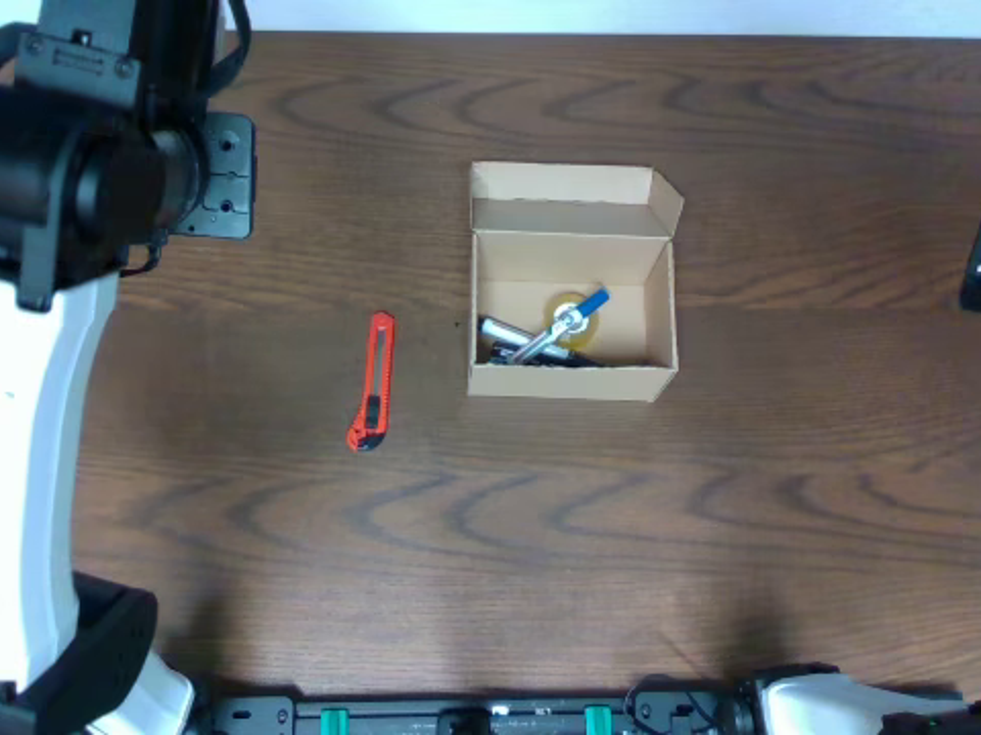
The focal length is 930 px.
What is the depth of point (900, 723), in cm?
48.7
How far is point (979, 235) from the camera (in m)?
0.44
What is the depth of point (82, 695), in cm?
42.4
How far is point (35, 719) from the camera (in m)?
0.38
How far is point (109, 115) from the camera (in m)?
0.33
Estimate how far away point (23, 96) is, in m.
0.33
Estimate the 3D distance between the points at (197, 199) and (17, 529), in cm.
19.4
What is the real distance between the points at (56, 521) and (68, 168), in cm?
15.9
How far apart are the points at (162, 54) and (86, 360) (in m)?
0.13
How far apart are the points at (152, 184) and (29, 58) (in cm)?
7.0
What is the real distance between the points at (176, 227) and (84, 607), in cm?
20.1
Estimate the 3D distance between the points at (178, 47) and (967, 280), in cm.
38.5
